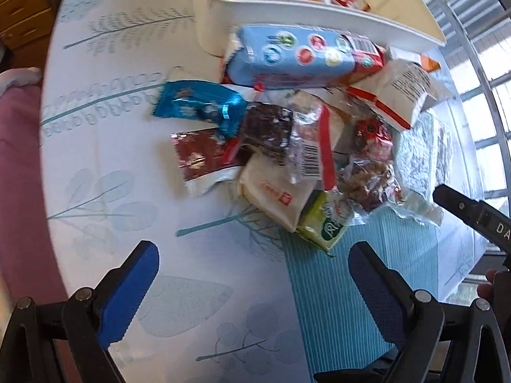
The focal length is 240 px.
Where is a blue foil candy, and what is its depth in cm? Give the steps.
Position in the image: (200, 100)
Edge pixels: (197, 120), (208, 81)
Span in pixels = sqrt((208 - 197)^2 + (120 - 81)^2) = 41 px
Physical span ≈ 3.7 cm
Depth = focal length * physical span / span in pixels = 240 * 3.7 / 41 = 21.7 cm
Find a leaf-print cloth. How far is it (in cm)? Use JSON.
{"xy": [244, 311], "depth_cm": 20.3}
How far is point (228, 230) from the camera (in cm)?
21.3
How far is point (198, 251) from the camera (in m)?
0.204
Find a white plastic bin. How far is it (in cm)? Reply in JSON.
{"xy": [401, 20], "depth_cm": 30.5}
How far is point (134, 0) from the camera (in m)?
0.226
